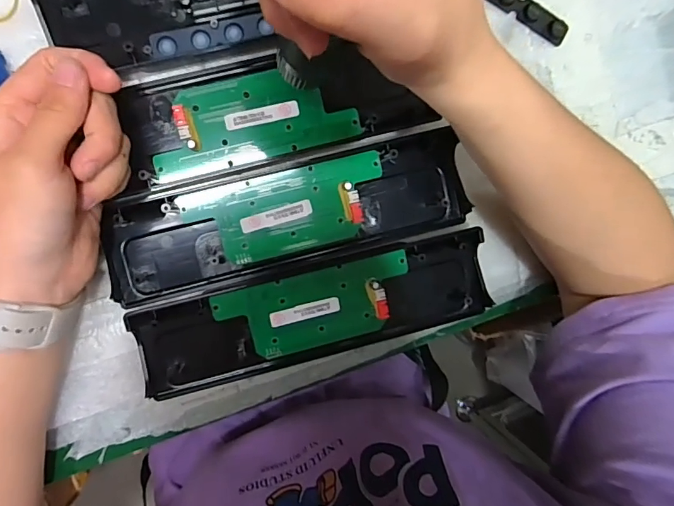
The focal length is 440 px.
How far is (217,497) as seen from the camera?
288 mm

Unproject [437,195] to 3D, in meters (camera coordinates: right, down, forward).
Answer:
(0.070, -0.041, 0.324)

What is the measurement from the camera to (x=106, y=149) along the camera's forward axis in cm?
21.3

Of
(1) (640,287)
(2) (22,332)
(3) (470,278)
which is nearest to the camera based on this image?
(2) (22,332)

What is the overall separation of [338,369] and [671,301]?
0.21 m

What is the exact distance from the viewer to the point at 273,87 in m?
0.29

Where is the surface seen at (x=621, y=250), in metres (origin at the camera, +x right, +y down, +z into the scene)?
(0.163, -0.002, 0.270)

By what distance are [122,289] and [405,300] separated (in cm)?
19.8

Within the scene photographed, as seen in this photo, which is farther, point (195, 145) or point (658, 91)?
point (658, 91)

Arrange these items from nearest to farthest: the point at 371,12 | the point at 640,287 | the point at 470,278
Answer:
the point at 371,12 < the point at 640,287 < the point at 470,278

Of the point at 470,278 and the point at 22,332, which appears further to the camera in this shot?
the point at 470,278

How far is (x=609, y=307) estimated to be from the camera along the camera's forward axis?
11.16 inches

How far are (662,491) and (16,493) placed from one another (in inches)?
13.34

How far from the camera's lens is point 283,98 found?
0.962 feet

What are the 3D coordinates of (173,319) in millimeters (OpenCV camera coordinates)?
(-113, 46, 297)

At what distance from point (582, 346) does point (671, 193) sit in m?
0.18

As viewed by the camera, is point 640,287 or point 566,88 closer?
point 640,287

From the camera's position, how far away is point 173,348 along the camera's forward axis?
0.978ft

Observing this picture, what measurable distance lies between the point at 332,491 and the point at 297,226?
16.9cm

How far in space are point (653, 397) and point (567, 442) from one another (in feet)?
0.18

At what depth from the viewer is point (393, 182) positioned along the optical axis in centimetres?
31.6

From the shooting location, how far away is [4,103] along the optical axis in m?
0.20

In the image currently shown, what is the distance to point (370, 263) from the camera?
31.4 cm
